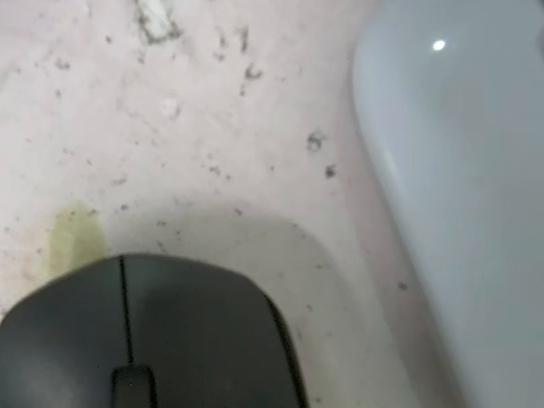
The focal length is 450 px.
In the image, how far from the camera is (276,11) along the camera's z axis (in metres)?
0.09

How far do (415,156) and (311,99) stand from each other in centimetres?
2.3

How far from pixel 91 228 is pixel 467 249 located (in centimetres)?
6.6

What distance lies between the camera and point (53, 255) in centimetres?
8.7

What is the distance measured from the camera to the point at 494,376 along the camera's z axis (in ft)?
0.28

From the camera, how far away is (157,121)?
8.6 cm

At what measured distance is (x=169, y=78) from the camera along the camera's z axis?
0.280 feet

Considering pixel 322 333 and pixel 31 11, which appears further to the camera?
pixel 322 333

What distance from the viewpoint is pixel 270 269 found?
9.7 centimetres

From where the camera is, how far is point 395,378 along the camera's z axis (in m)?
0.11

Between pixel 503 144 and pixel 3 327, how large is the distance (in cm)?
8.4

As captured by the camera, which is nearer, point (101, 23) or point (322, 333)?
point (101, 23)

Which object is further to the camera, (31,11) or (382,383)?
(382,383)

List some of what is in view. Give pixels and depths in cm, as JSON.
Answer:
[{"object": "black mouse", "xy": [144, 389], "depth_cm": 7.0}]

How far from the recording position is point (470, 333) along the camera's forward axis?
83mm

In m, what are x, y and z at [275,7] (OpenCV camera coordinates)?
(0.000, -0.033, 0.087)

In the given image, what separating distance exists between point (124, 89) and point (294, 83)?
0.106ft

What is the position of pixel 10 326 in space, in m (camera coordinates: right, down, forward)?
(-0.045, 0.020, 0.070)
